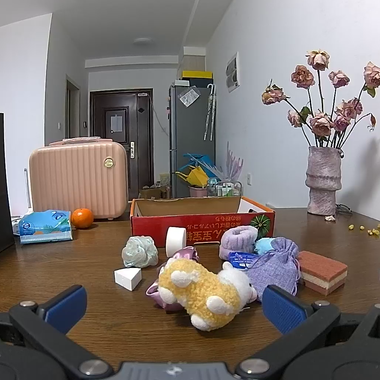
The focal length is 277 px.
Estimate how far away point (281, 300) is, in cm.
11.7
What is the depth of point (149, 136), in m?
4.865
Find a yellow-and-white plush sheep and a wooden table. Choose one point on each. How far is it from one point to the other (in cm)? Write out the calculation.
Yellow-and-white plush sheep: at (207, 294), depth ≈ 29.2 cm
Wooden table: at (11, 298), depth ≈ 36.2 cm
Difference in the image plane ≈ 29.1 cm
Depth difference = 36.2 − 29.2 = 7.0 cm
Straight-line distance = √(difference in the image plane² + depth difference²) = √(29.1² + 7.0²) = 29.9 cm
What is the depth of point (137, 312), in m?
0.348
